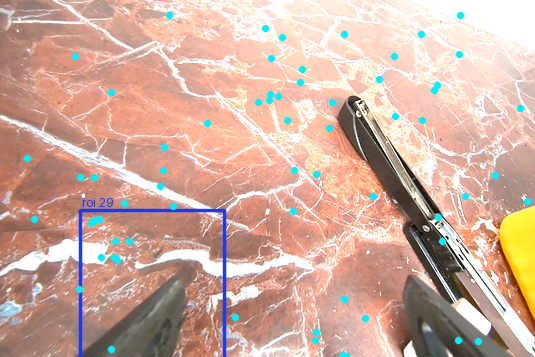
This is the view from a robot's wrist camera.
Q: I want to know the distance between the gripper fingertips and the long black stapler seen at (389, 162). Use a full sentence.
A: From the end effector fingertips to the long black stapler seen at (389, 162) it is 169 mm.
